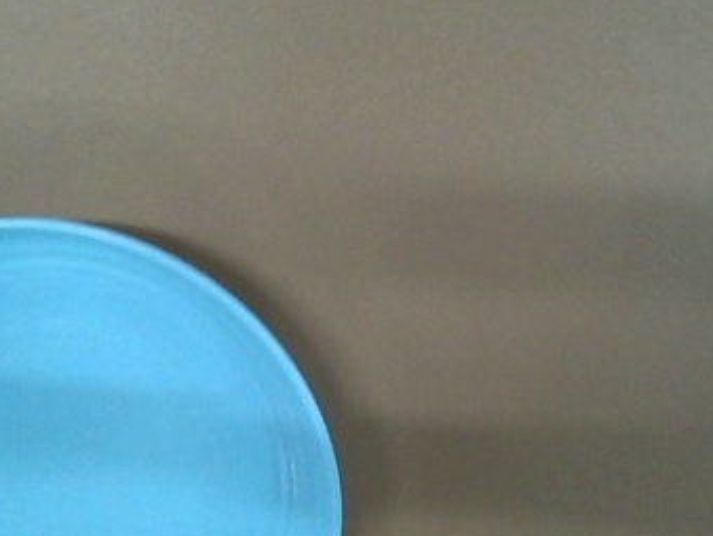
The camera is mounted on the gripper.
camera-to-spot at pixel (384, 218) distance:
269 mm
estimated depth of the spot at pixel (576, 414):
285 mm
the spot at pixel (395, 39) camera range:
256 mm
